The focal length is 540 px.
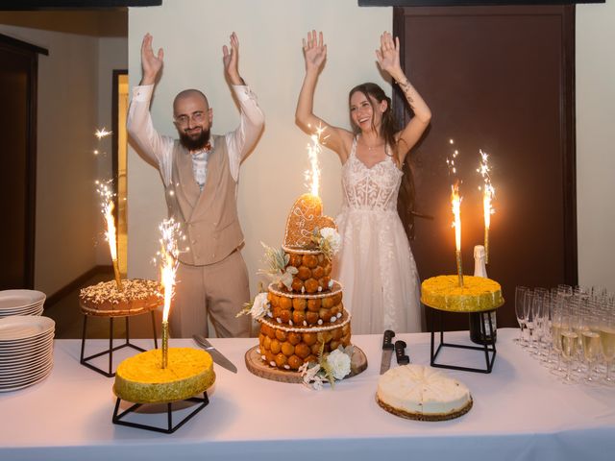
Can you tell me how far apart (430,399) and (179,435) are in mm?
651

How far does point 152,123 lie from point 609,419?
301 centimetres

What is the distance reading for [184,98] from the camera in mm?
3307

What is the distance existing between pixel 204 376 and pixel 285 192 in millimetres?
2429

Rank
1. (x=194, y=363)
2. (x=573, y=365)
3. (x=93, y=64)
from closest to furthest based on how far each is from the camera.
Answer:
(x=194, y=363)
(x=573, y=365)
(x=93, y=64)

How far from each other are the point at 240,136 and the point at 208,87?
0.54 m

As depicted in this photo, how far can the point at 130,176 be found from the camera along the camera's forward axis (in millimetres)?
3711

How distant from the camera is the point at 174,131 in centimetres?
366

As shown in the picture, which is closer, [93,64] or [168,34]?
[168,34]

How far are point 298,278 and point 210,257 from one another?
1655 mm

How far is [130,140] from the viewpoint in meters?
3.63

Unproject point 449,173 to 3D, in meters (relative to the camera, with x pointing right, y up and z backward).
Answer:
(0.96, 0.39, -3.67)

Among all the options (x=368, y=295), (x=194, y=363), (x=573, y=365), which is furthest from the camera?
(x=368, y=295)

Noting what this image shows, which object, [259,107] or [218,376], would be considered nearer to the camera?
[218,376]

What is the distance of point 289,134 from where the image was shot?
370 cm

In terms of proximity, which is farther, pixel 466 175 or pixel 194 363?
pixel 466 175

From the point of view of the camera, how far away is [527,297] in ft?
6.02

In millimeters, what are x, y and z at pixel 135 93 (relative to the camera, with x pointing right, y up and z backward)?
(-1018, 813, -3203)

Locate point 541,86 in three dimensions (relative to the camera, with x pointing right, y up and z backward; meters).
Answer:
(1.58, 0.97, -3.65)

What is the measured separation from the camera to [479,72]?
12.0 feet

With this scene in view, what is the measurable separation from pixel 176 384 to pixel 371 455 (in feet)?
1.68

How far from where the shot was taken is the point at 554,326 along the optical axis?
5.46ft

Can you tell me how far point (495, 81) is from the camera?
3.65 m
